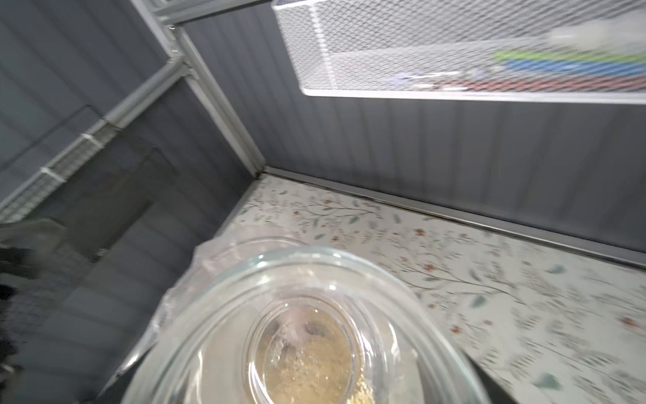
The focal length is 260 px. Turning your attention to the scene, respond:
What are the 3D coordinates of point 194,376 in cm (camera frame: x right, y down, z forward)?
(-3.9, 4.9, 7.6)

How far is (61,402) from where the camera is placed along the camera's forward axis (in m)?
0.552

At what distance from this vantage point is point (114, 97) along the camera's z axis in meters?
0.516

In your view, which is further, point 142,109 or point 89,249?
point 142,109

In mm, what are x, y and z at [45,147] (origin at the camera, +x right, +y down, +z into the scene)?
(-515, -93, 445)

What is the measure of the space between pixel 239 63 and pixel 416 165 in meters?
0.435

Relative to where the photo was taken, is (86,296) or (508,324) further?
(86,296)

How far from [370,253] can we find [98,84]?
0.652m

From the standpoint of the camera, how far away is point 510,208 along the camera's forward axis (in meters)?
0.500

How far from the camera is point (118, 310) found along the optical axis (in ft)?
2.009

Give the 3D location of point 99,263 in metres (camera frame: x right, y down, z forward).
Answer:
(-0.507, 0.131, 0.559)

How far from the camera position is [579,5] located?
21.3 centimetres

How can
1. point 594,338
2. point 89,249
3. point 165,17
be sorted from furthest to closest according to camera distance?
point 165,17 → point 89,249 → point 594,338

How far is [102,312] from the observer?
0.584 metres

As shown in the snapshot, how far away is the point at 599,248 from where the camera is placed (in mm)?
461

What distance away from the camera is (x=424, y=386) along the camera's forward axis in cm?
9.0

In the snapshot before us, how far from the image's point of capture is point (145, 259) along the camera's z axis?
0.642 metres

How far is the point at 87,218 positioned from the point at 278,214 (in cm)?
41.3

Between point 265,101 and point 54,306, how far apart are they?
60.9 cm

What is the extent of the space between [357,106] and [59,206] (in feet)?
1.985

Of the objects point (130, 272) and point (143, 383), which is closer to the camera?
point (143, 383)

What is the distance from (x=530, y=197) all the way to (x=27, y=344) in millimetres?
979

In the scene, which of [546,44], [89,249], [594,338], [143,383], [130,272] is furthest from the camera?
[130,272]
